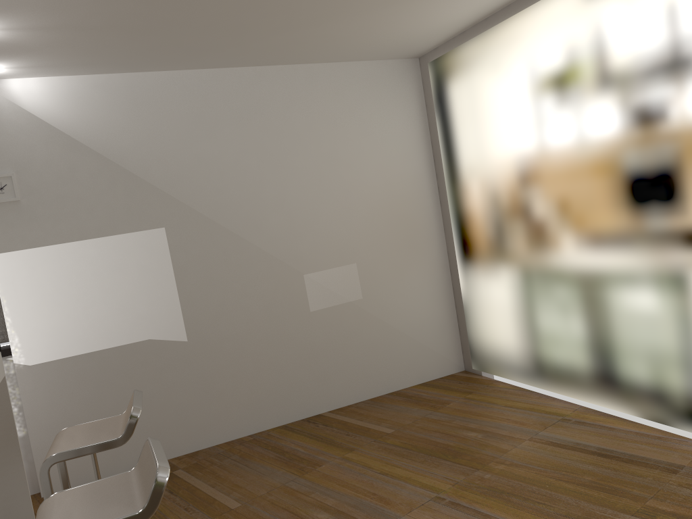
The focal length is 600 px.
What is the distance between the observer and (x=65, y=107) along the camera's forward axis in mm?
4033

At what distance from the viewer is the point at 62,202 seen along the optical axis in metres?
4.03

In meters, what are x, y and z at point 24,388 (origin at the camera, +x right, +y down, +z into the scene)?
(-2.12, 0.85, 3.95)

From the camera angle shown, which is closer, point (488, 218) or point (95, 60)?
point (95, 60)

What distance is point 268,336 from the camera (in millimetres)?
4608

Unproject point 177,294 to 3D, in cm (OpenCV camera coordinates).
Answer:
(-122, 25, 433)

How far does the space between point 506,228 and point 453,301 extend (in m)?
1.06

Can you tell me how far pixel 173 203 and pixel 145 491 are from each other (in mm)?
2730

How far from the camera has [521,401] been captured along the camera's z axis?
4.34 meters

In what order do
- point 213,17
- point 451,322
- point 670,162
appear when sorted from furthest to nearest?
point 451,322
point 213,17
point 670,162

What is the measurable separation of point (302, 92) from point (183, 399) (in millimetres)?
2499

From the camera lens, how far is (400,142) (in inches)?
199

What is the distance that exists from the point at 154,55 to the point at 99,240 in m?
1.30

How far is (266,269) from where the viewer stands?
181 inches

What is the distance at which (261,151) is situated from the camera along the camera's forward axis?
4.58m

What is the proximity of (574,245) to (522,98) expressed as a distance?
1.06 meters

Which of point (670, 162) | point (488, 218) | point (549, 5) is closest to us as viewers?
point (670, 162)

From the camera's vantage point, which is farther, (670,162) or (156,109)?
(156,109)

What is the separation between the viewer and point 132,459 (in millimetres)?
4217

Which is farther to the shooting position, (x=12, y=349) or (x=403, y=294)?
(x=403, y=294)

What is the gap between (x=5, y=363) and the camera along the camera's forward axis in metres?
4.00

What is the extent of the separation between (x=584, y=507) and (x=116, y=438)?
2166 millimetres

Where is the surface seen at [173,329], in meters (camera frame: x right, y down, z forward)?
(-1.25, 0.50, 4.32)
